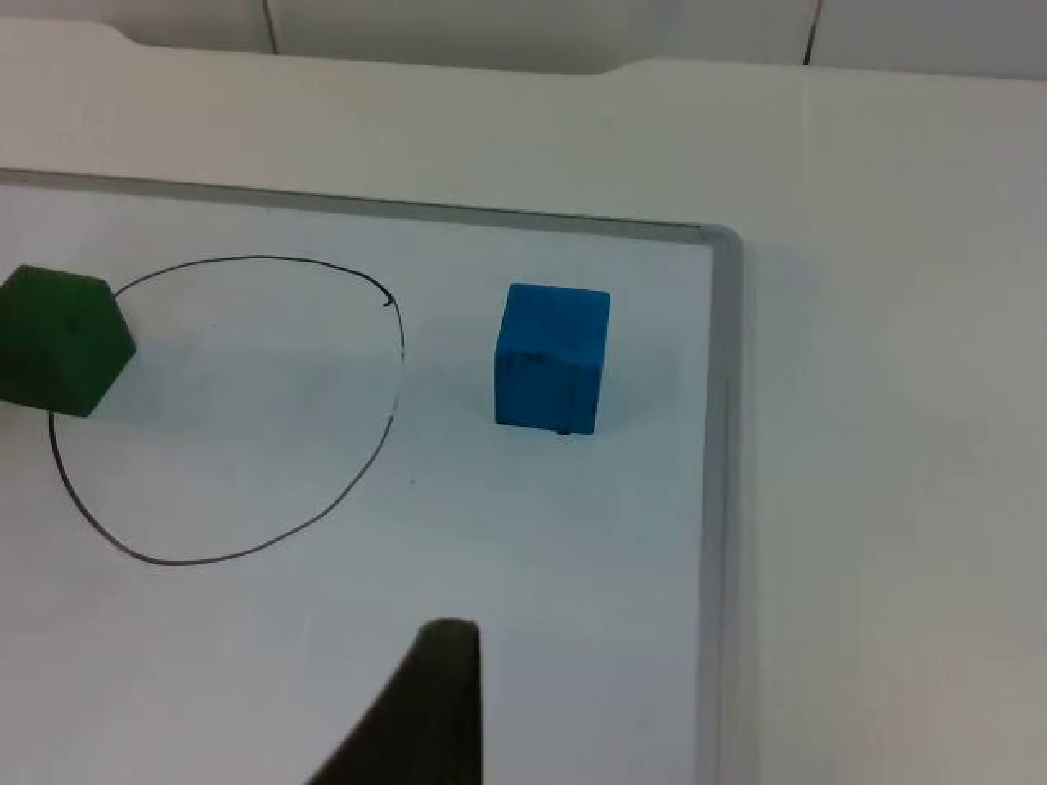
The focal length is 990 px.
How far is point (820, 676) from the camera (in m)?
0.408
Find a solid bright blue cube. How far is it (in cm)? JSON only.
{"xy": [553, 327], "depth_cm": 46.5}
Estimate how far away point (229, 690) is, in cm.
40.3
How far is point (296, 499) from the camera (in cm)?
46.5
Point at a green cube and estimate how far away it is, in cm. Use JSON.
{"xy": [67, 342], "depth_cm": 46.7}
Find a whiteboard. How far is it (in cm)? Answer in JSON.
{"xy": [231, 671], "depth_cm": 40.8}
